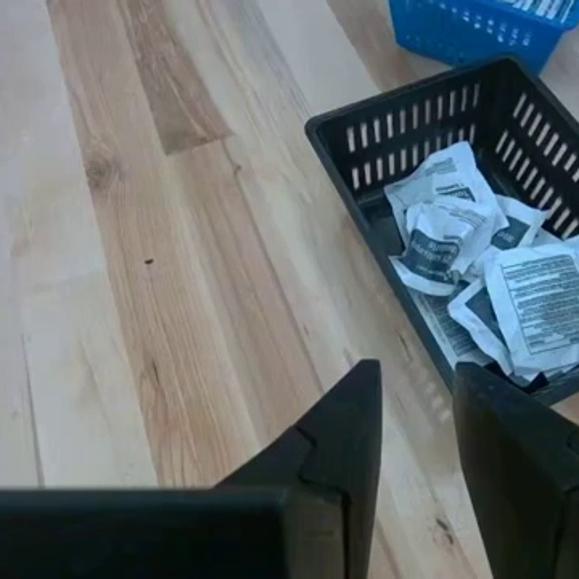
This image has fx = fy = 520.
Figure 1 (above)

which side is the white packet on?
Right.
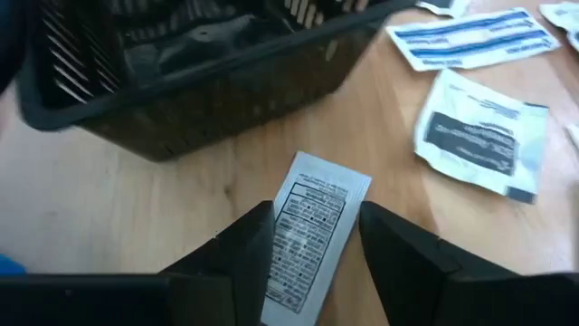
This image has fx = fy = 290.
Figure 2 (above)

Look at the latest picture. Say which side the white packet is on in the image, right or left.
Right.
